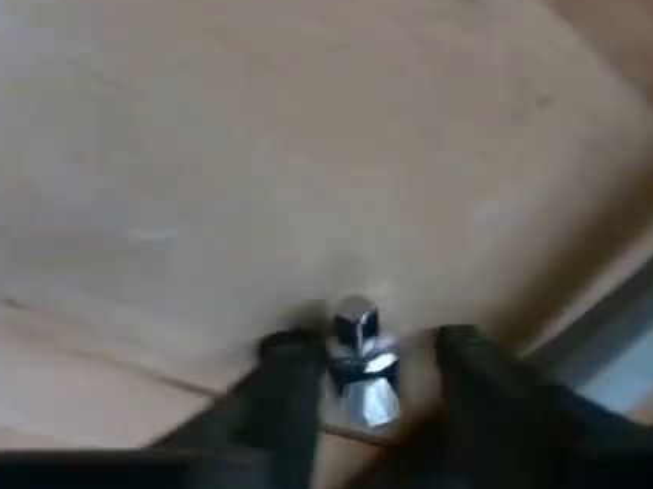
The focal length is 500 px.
Operator: Distance of the point at x=111, y=415 from the lens, in centimeters? Digits only.
Robot: 10.3
Operator: how much further is the point at x=434, y=449 than the point at x=76, y=39 from the cam
Report lengths in centimeters. Digits only.
Robot: 5.2
Operator: If I'm looking through this camera, how far away is the point at x=346, y=71, in centimeters? Digits only.
Robot: 6.5
Operator: Could you estimate how far the point at x=204, y=389 is from the camera, in centimeters? Digits only.
Robot: 10.0
Operator: If I'm looking through this camera, how far away is the point at x=519, y=387, in centimeters? Digits only.
Robot: 7.2
Operator: How far is the point at x=474, y=374 from where the picture was taken, in centimeters? Digits only.
Robot: 8.2
